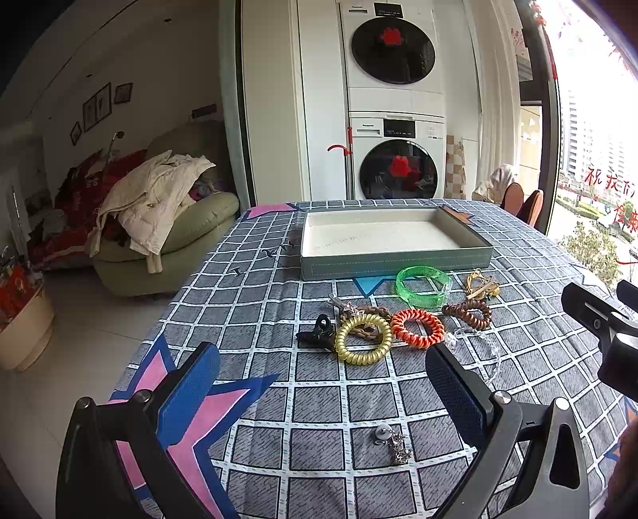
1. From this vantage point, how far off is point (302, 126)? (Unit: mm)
1145 mm or so.
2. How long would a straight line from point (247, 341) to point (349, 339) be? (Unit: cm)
~10.4 cm
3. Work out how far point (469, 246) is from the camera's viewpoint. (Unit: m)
Estimated at 0.375 m.
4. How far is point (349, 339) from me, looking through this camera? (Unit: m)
0.232 m, roughly.
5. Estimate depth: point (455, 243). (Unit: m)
Looks like 0.400 m.
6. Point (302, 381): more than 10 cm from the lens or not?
Yep
